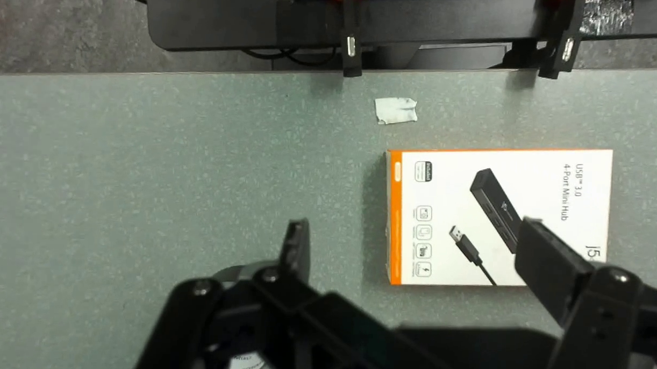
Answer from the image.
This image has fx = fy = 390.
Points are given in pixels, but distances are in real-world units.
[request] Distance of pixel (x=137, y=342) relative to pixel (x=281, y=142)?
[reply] 28.0 cm.
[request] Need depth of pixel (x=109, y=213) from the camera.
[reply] 43.4 cm.
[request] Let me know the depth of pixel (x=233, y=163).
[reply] 41.7 cm.
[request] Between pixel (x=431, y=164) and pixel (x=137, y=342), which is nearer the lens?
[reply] Pixel (x=431, y=164).
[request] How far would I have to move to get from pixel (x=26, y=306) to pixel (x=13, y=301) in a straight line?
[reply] 1.6 cm.
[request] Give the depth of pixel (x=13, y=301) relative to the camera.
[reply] 45.3 cm.
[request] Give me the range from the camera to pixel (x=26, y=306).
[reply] 45.3 cm.
